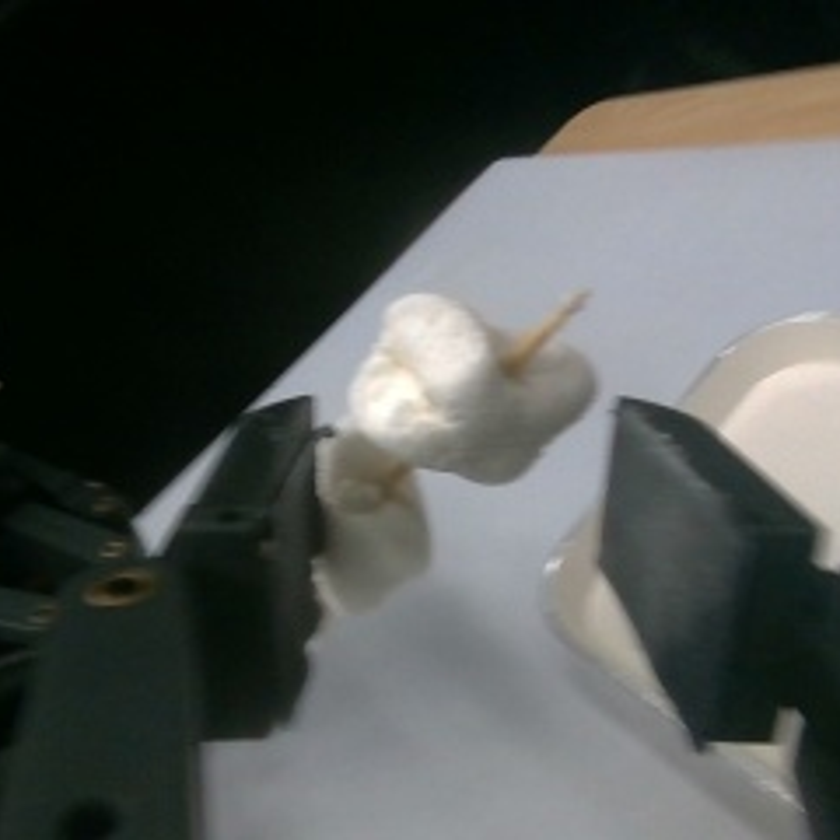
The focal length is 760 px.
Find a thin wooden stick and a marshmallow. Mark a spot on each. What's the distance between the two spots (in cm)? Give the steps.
Thin wooden stick: pixel (516, 362), depth: about 8.7 cm
Marshmallow: pixel (456, 414), depth: about 8.7 cm
Gap across the image: about 0.9 cm
Depth gap = 8.7 - 8.7 = 0.0 cm
Distance = sqrt(gap across the image^2 + depth gap^2) = sqrt(0.9^2 + 0.0^2) = 0.9 cm
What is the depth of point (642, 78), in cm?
138.8
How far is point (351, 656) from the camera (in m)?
0.32
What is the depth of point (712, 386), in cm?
28.1
